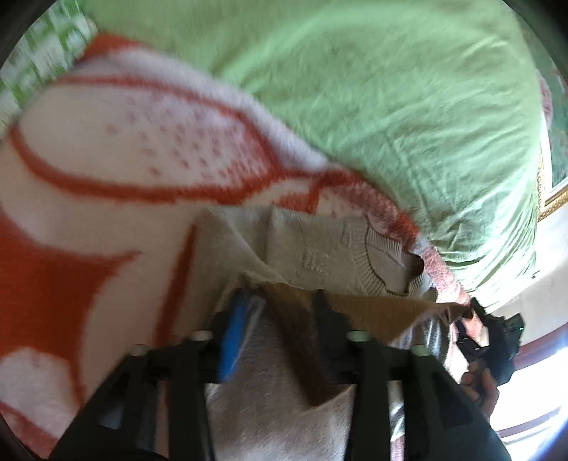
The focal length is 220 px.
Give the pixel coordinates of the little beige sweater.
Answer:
[319,248]

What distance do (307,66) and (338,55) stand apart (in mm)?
26

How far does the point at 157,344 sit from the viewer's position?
0.351 ft

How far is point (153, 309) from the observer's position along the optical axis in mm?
112

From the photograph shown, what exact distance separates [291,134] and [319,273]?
0.406ft

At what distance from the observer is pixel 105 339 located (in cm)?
9.0

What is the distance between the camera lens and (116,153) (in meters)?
0.12

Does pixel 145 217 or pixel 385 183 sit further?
pixel 385 183

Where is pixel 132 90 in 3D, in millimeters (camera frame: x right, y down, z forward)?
(-131, -132, 129)

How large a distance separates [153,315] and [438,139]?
0.25 m

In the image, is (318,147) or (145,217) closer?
(145,217)

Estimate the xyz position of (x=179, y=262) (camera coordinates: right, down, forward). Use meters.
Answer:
(-0.062, 0.015, 0.128)

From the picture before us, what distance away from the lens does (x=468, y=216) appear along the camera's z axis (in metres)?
0.20

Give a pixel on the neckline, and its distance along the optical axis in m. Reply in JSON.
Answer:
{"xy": [394, 255], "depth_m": 0.211}

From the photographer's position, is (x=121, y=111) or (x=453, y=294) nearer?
(x=121, y=111)

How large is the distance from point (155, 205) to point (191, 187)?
0.099 ft

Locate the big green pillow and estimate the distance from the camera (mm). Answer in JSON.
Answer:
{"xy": [390, 89], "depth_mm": 120}

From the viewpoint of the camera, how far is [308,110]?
15.9 centimetres

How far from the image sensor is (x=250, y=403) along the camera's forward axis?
0.09m

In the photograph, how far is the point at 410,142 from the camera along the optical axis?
0.503ft
